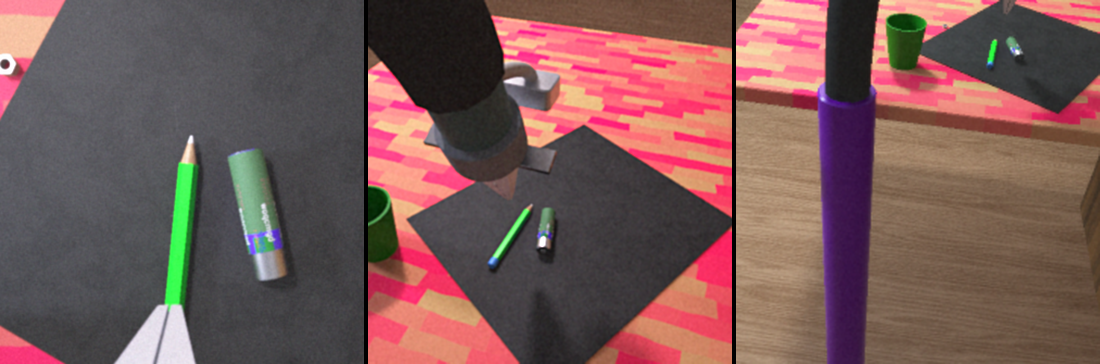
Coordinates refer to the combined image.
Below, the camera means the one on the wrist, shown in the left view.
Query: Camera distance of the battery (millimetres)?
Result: 176 mm
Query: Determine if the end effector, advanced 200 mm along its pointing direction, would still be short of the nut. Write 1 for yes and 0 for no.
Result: 0
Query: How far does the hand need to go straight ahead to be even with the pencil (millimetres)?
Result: 81 mm
